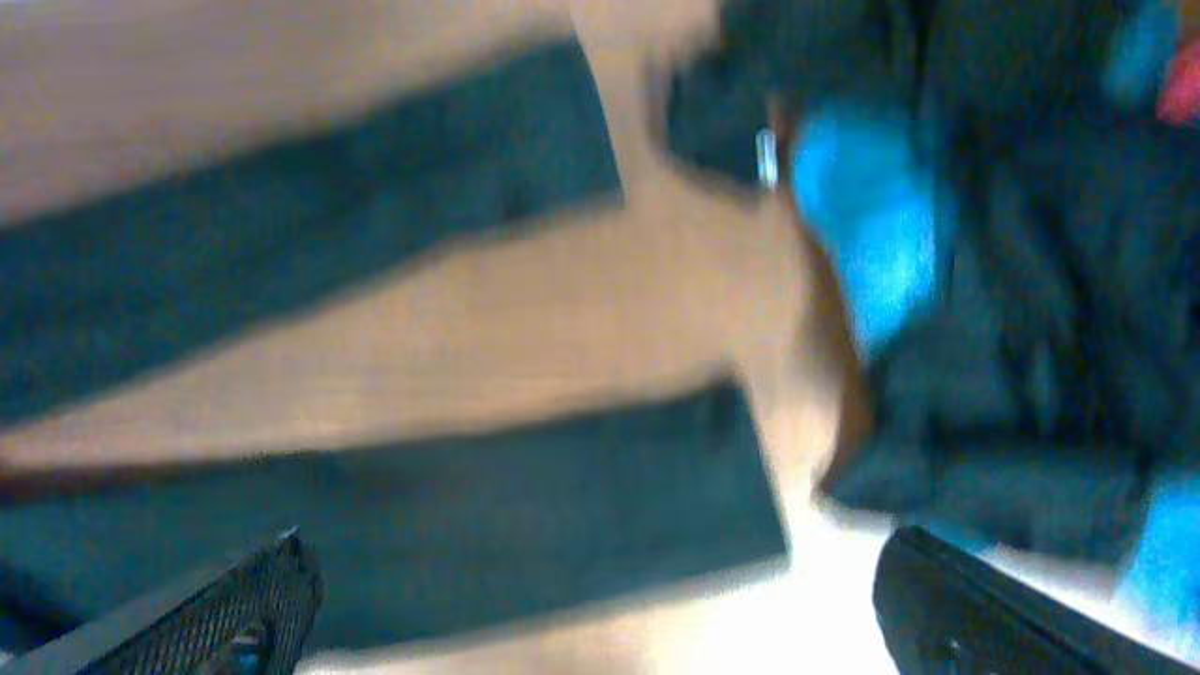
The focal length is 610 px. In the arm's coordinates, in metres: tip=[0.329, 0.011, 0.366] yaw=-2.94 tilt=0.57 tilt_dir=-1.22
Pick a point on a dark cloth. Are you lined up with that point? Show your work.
Dark cloth: pixel (1035, 383)
Going straight down, the gripper lands at: (641, 446)
Gap right in the image: about 0.235 m
Gap up in the image: about 0.043 m
Image right, in the arm's axes = (cos(yaw), sin(yaw)) = (cos(-2.94), sin(-2.94)) = (-0.980, -0.200)
Image up, in the arm's axes = (-sin(yaw), cos(yaw)) = (0.200, -0.980)
Move = gap right * image right + gap up * image up = 0.235 * (-0.980, -0.200) + 0.043 * (0.200, -0.980) = (-0.222, -0.089) m
New position = tip + move = (0.329, 0.011) + (-0.222, -0.089) = (0.107, -0.078) m
Distance to move = sqrt((-0.222)^2 + (-0.089)^2) = 0.239 m
Lined up (within 0.02 m)? 0.239 >= 0.02, so no
